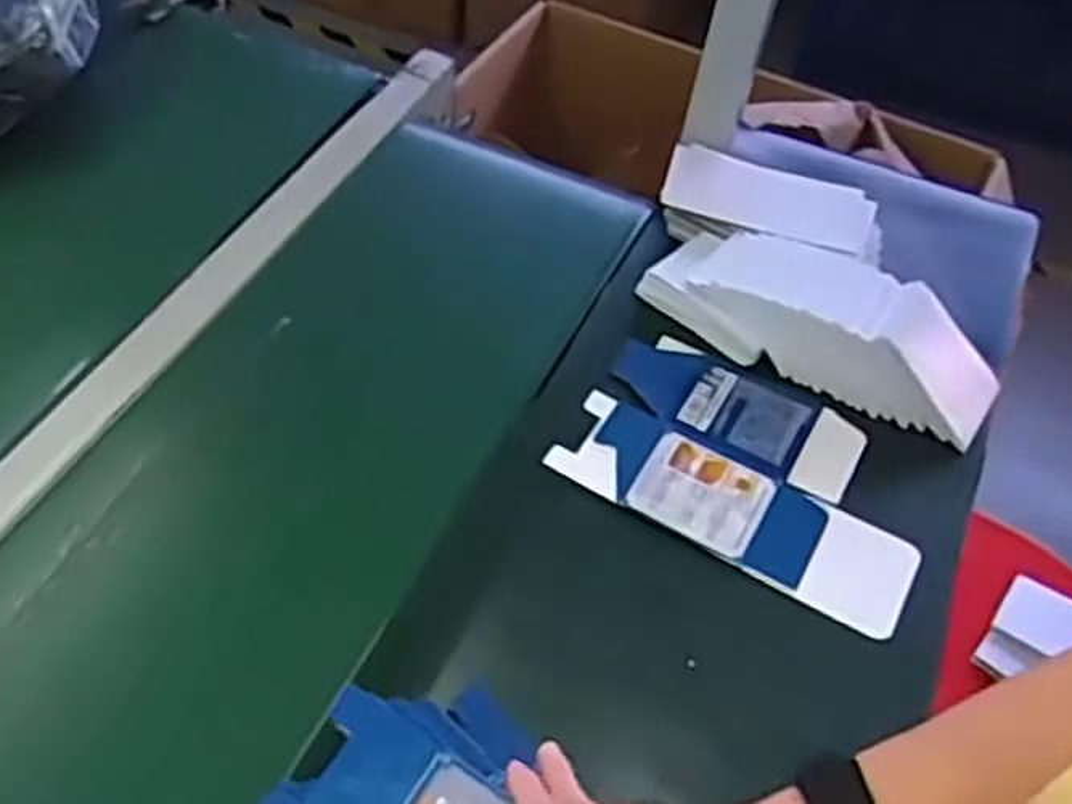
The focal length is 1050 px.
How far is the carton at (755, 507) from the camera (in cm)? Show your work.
Endpoints: (593, 389), (922, 563)
Real size ≈ 26.4 cm
Size in pixels = √((922 - 593)² + (563 - 389)²) = 372 px
Depth = focal length × real size / size in pixels = 1050 × 26.4 / 372 = 74.5 cm
